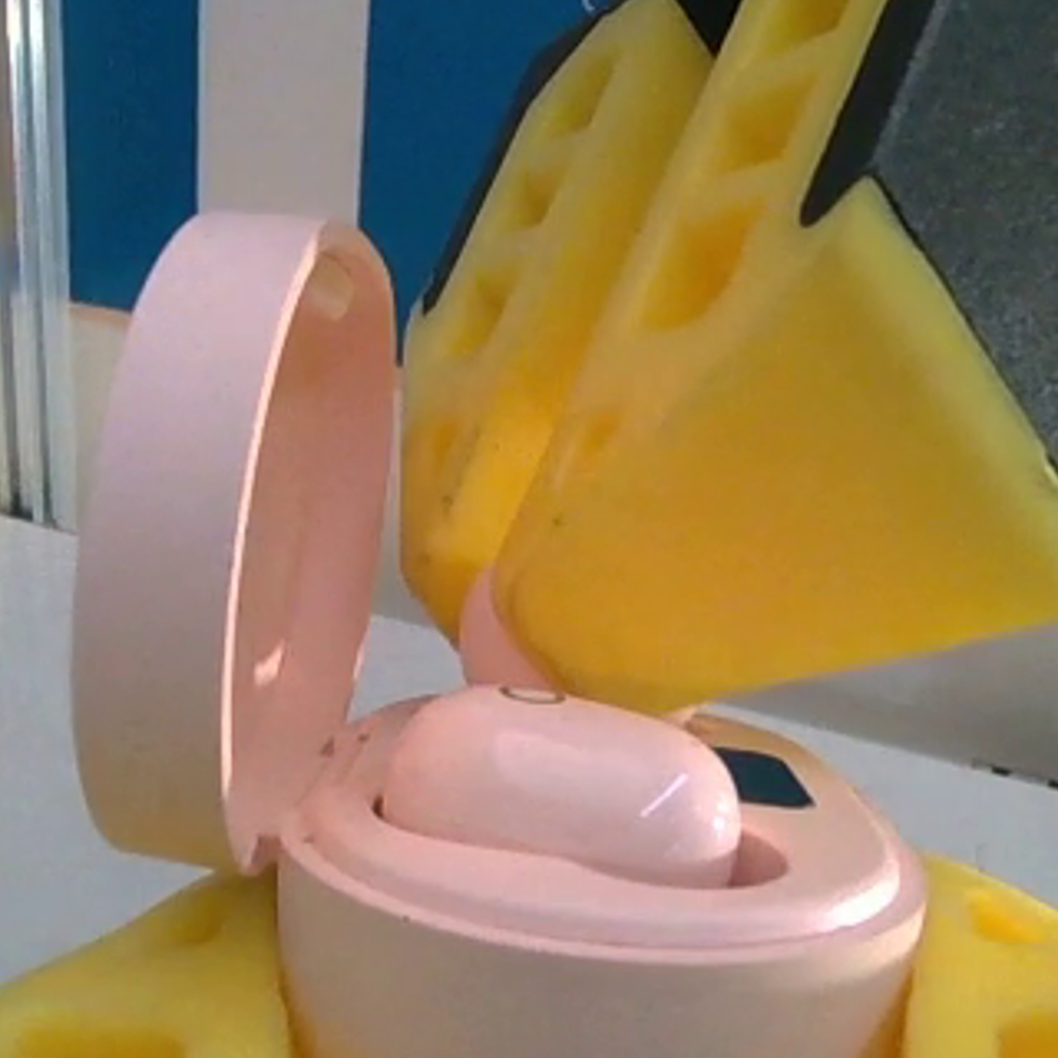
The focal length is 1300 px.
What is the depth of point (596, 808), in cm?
7.1
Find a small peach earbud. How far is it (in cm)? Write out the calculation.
Pixel: (623, 795)
Endpoints: (399, 745), (738, 817)
Size in pixels = √((738 − 399)² + (817 − 745)²) = 347 px
Physical size ≈ 2.0 cm
Depth = focal length × physical size ÷ size in pixels = 1300 × 2.0 ÷ 347 = 7.5 cm
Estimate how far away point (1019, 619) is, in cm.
8.6
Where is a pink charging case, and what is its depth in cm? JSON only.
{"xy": [557, 1036], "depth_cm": 6.2}
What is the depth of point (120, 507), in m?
0.07
